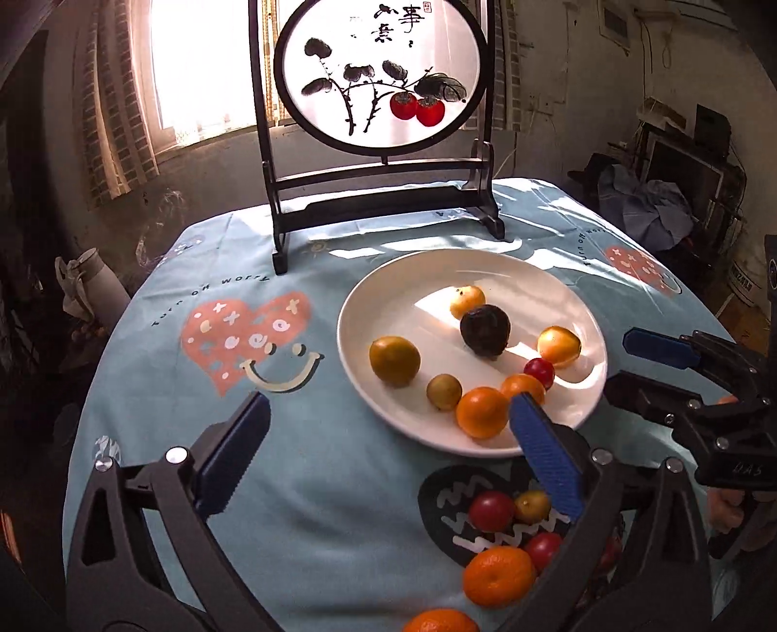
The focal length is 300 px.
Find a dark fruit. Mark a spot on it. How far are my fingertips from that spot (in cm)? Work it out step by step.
Where the fingertips would meet: at (388, 386), depth ≈ 13.1 cm
Dark fruit: at (484, 327), depth ≈ 25.0 cm
Ahead = object depth - fingertip depth = 25.0 - 13.1 = 11.9 cm
Right of the fingertips ≈ 8.3 cm
Down from the fingertips ≈ -1.8 cm
Straight-line distance = sqrt(ahead^2 + right^2 + down^2) = sqrt(11.9^2 + 8.3^2 + (-1.8)^2) = 14.6 cm
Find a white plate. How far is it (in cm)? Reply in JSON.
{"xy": [403, 299], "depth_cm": 32.4}
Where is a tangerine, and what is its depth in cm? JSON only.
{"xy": [481, 411], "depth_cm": 18.6}
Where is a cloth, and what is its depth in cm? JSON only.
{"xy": [322, 514], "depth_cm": 16.7}
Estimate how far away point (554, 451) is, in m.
0.073
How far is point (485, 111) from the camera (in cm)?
37.8
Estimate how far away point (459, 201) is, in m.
0.477
